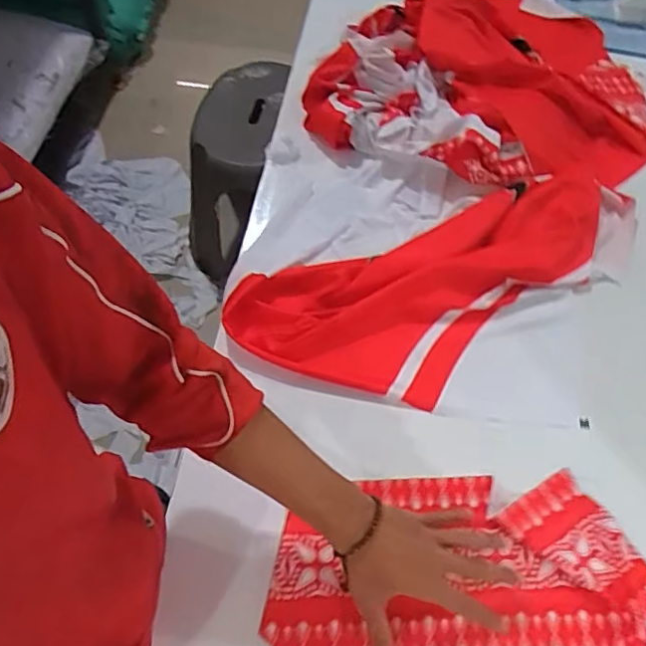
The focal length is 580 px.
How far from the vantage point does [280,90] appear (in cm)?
149.4

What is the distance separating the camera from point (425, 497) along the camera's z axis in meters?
0.639

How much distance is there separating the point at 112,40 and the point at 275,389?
2059 millimetres

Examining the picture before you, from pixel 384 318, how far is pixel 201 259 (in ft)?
3.563

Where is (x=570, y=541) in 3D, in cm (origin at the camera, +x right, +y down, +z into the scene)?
(25.8, 22.7, 61.0)

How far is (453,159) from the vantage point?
2.654 feet

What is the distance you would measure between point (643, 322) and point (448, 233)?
10.50 inches

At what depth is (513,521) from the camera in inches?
24.11

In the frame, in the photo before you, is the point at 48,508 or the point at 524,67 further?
the point at 524,67

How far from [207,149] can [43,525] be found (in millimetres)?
1177

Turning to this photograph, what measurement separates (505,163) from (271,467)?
528mm

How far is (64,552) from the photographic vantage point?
1.157 feet

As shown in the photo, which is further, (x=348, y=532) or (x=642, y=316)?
(x=642, y=316)

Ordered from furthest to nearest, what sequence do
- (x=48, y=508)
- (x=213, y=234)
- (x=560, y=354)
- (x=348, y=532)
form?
1. (x=213, y=234)
2. (x=560, y=354)
3. (x=348, y=532)
4. (x=48, y=508)

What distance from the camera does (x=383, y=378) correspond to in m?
0.697

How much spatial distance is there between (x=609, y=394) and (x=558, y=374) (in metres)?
0.060

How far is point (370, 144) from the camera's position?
0.844 meters

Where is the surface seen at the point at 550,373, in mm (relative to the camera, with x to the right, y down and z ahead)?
(275, 61, 703)

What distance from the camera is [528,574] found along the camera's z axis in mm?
598

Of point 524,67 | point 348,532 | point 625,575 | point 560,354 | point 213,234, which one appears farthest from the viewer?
point 213,234

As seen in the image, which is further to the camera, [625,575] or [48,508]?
[625,575]

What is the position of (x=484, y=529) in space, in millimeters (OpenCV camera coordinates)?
(166, 212, 604)

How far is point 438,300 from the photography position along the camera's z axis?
0.732 metres
